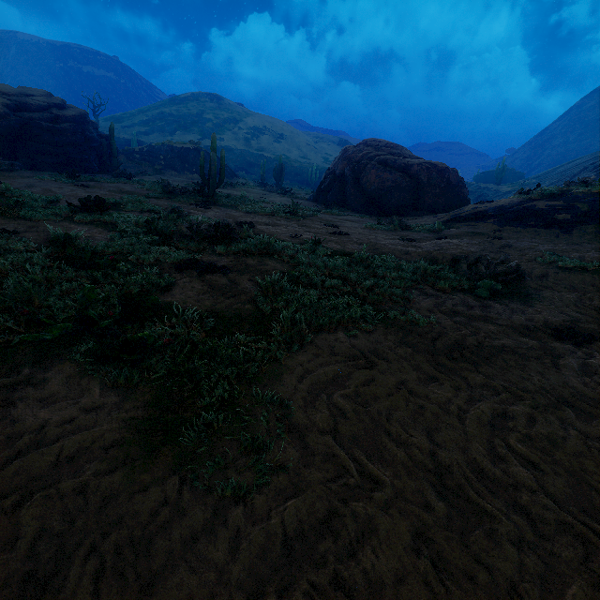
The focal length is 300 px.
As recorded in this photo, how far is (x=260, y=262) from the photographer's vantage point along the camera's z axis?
6.16 meters

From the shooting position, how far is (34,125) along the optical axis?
59.6 ft

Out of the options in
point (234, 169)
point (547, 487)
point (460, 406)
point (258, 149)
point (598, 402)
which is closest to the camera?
point (547, 487)

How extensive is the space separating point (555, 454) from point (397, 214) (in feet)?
55.1

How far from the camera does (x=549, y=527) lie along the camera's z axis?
1750 millimetres

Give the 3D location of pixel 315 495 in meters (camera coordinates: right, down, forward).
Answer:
(0.09, 1.14, 1.74)

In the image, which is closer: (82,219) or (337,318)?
(337,318)

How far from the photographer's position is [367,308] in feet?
14.1

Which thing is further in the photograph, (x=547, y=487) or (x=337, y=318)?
(x=337, y=318)

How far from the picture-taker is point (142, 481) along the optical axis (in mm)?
1702

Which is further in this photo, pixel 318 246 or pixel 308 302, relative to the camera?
pixel 318 246

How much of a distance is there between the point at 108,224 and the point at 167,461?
7.62 m

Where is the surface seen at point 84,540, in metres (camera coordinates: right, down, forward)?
(-1.02, 1.14, 1.42)

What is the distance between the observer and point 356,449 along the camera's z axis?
6.93 ft

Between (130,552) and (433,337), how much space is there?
3663 millimetres

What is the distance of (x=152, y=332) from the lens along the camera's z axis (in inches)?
120

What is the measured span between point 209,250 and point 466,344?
5105mm

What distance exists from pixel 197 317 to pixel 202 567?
2.33m

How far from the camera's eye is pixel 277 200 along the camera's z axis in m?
20.3

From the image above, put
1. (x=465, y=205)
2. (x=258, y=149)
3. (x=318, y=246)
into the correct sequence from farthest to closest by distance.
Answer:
(x=258, y=149)
(x=465, y=205)
(x=318, y=246)

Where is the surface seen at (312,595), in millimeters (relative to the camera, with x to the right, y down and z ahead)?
(56, 1313, 1332)

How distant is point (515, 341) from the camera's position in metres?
4.11

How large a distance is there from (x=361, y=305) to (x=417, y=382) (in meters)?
1.85
